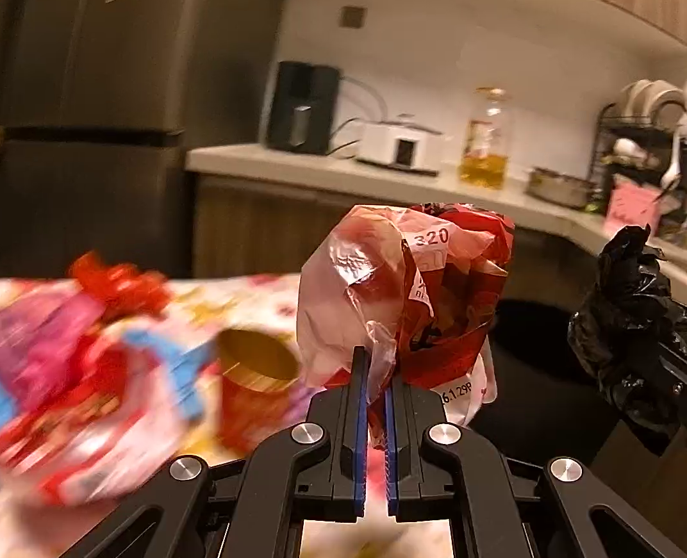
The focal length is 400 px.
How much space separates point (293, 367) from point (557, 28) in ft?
5.253

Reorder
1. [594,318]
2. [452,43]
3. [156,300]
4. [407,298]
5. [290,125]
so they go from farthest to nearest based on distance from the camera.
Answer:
[452,43] → [290,125] → [156,300] → [594,318] → [407,298]

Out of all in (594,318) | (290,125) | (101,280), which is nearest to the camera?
(594,318)

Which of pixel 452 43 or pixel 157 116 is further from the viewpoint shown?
pixel 452 43

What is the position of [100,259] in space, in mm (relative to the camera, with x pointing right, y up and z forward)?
(-654, 46, 899)

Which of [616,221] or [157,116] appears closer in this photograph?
[157,116]

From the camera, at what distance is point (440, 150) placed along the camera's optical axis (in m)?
1.142

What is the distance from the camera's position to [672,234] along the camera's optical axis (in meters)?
0.925

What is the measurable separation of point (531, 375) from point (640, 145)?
3.944 feet

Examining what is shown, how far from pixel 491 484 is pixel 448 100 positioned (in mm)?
1465

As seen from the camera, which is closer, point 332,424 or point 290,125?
point 332,424

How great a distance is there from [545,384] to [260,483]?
321 millimetres

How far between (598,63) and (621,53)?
5.69 inches

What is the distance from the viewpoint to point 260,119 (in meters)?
1.349

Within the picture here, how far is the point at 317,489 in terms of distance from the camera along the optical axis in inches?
2.72

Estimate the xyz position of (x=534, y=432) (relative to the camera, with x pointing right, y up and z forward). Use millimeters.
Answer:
(183, -153, 328)

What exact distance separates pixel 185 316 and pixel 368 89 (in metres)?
1.158

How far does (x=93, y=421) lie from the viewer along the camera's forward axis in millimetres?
198

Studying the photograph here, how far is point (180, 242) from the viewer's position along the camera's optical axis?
958 millimetres

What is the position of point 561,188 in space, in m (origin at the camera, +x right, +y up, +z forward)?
(0.722, 0.301, 1.132)

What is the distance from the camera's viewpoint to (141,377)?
0.779 feet

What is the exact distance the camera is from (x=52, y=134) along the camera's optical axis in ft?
2.620

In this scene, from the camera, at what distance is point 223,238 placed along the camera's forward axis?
0.990 metres
